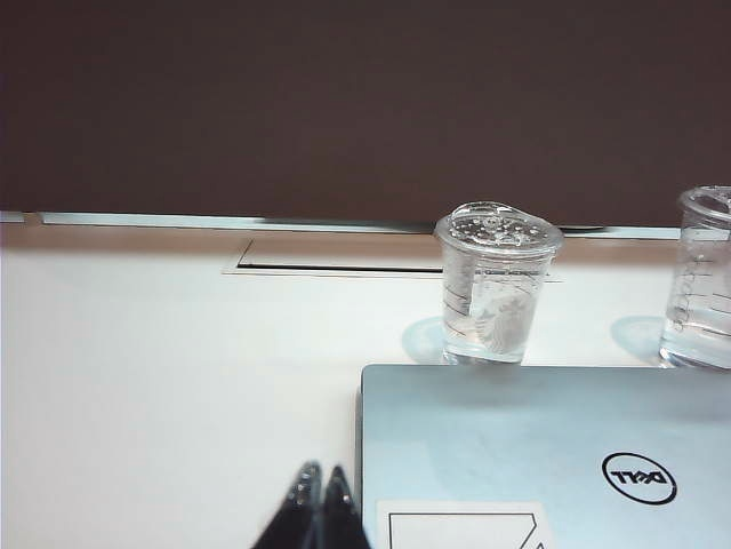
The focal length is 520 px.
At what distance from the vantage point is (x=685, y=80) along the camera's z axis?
24.92 inches

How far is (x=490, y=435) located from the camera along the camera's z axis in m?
0.34

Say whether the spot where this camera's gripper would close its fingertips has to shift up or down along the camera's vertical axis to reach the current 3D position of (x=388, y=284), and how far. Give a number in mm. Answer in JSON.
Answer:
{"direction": "up", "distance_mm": 29}

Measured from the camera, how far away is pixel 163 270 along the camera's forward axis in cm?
60.5

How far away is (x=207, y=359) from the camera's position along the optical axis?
17.27 inches

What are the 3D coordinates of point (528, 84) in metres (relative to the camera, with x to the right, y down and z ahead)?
(0.187, -0.234, 0.637)

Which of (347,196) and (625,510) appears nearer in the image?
(625,510)

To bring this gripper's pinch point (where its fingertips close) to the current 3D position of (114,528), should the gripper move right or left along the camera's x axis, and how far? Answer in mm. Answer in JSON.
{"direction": "left", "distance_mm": 134}

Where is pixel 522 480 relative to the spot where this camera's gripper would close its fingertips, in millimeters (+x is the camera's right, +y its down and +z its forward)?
(95, 81, 207)

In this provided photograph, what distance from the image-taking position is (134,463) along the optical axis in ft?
1.08

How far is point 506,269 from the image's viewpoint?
0.37m

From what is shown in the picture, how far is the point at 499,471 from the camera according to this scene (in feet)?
1.01

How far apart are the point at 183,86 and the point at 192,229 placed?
0.19 metres

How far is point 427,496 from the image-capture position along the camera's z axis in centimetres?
29.0

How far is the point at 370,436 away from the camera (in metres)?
0.33

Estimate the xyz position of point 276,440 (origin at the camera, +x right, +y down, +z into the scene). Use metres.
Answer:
(-0.066, 0.112, 0.352)

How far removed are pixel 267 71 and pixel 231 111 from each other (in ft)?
0.23

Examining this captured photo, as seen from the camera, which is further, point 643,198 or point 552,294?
point 643,198

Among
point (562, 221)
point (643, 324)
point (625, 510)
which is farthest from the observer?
point (562, 221)

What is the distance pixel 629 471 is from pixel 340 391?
0.667 ft

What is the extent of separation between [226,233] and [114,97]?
21.4cm

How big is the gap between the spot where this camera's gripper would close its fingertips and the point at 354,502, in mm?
228

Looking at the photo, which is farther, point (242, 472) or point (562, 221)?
point (562, 221)

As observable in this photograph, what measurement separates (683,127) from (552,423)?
0.51 m

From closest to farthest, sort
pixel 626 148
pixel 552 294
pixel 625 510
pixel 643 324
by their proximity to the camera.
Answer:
1. pixel 625 510
2. pixel 643 324
3. pixel 552 294
4. pixel 626 148

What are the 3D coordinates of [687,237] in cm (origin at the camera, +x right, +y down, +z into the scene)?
(24.4, -3.0, 40.8)

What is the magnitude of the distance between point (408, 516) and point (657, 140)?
602mm
